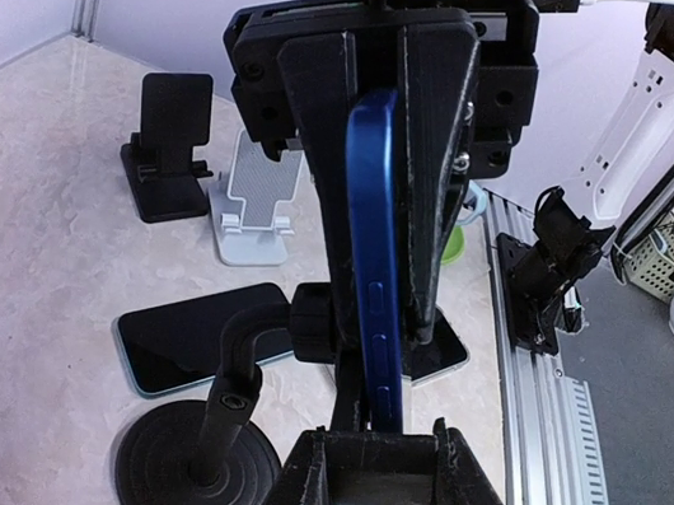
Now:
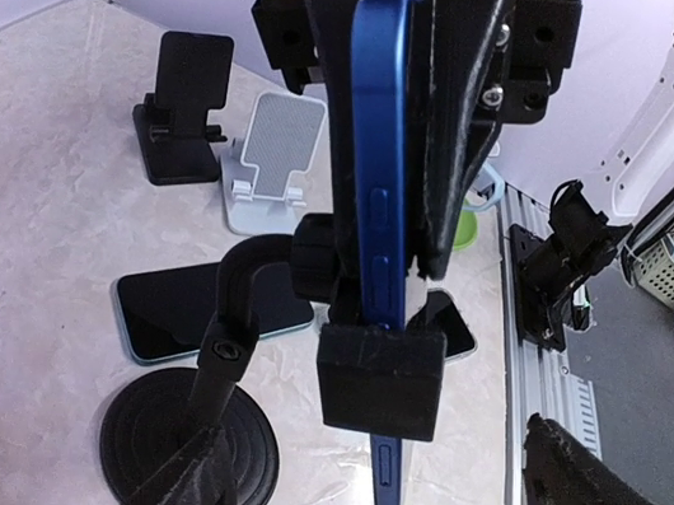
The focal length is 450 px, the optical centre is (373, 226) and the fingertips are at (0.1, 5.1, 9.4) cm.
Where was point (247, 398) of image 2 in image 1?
[250, 425]
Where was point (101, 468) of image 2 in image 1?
[117, 499]
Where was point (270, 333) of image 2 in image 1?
[268, 360]
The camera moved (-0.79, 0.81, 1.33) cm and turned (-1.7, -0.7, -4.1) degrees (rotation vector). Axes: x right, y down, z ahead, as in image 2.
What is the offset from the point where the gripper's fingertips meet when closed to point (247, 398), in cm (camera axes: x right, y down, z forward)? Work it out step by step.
In image 1: (250, 425)
Lens distortion: too large to triangulate
Estimated depth ≈ 27.7 cm
Right of the camera ≈ -8.4 cm
Down from the camera ≈ 11.5 cm
From the fingertips = (right, down, depth) - fingertips = (-8.4, 11.5, 27.7) - (0.1, 5.1, 9.4) = (-8.5, 6.4, 18.3) cm
Between the fingers? no
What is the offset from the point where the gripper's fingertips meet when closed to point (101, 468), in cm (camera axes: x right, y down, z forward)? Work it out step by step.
In image 1: (117, 499)
Lens distortion: too large to triangulate
Estimated depth ≈ 20.4 cm
Right of the camera ≈ -16.1 cm
Down from the camera ≈ 14.3 cm
From the fingertips = (right, down, depth) - fingertips = (-16.1, 14.3, 20.4) - (0.1, 5.1, 9.4) = (-16.2, 9.2, 11.0) cm
Between the fingers? no
